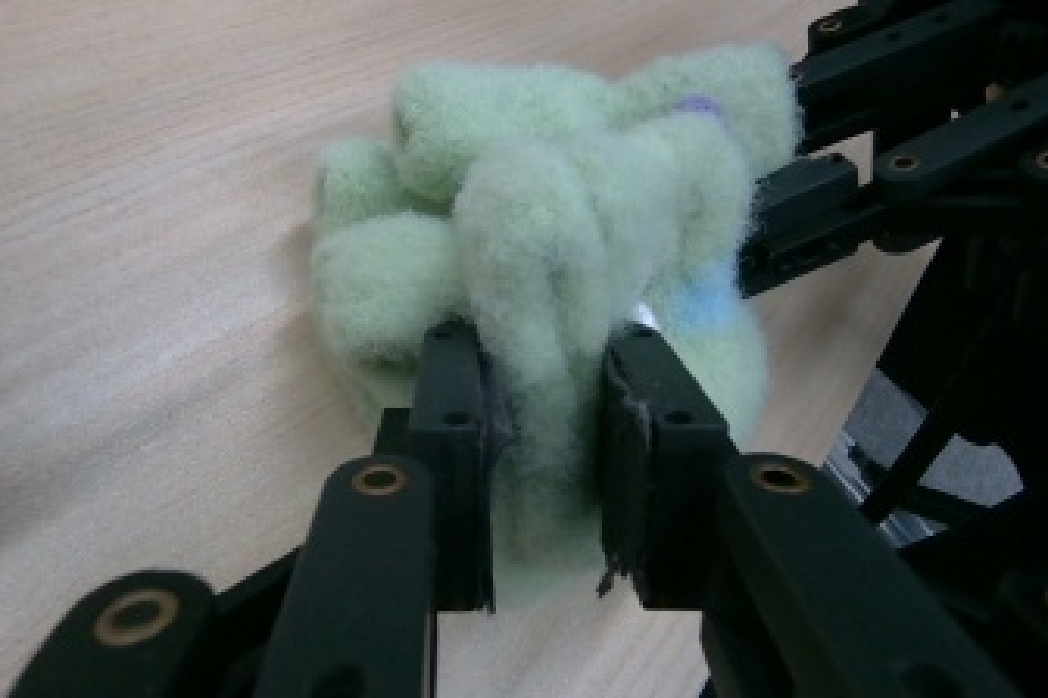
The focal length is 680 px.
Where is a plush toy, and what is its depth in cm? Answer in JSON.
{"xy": [544, 213], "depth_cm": 8.5}
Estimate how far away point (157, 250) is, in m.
0.120
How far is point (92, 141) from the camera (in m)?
0.122
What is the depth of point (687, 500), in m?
0.073
